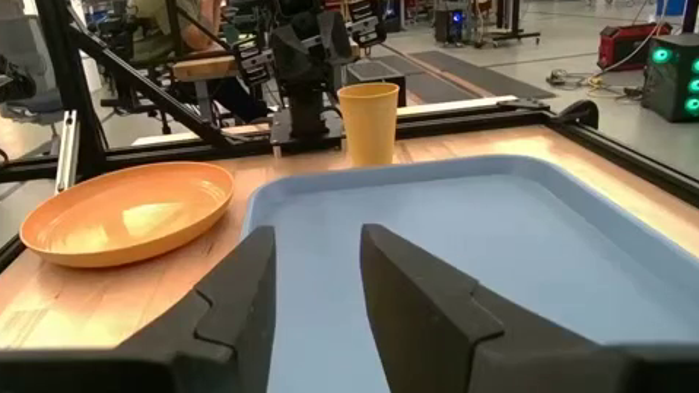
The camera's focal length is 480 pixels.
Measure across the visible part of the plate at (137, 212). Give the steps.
True size: about 24.6 cm
Edges: (23, 242), (233, 189)
Apparent size = sqrt((233 - 23)^2 + (242 - 189)^2) = 217 px
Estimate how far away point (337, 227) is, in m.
0.51
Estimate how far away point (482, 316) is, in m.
0.07
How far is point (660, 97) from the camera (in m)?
3.13
